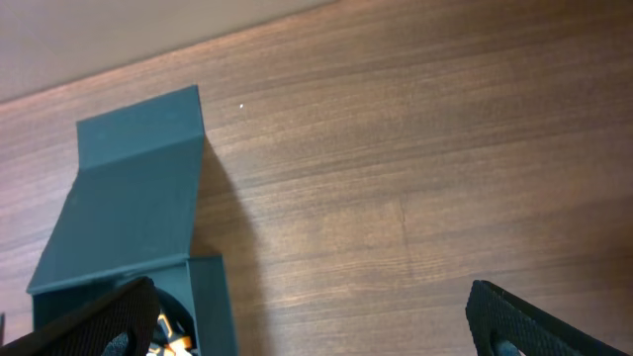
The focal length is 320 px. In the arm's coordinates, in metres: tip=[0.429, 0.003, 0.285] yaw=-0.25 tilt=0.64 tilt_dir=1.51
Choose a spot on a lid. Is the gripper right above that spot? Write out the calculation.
Lid: at (124, 227)
Spot straight below the gripper: (348, 254)
Offset right in the picture ≈ -0.262 m
Offset up in the picture ≈ 0.029 m
Picture right, in the arm's axes = (cos(yaw), sin(yaw)) = (cos(-0.25), sin(-0.25)) = (0.969, -0.247)
Picture up, in the arm's axes = (-sin(yaw), cos(yaw)) = (0.247, 0.969)
Move = offset right * picture right + offset up * picture up = -0.262 * (0.969, -0.247) + 0.029 * (0.247, 0.969) = (-0.247, 0.093) m
Goal = tip + move = (0.429, 0.003) + (-0.247, 0.093) = (0.182, 0.096) m
Length of the move = sqrt((-0.247)^2 + 0.093^2) = 0.264 m
Lined up (within 0.02 m)? 0.264 >= 0.02, so no
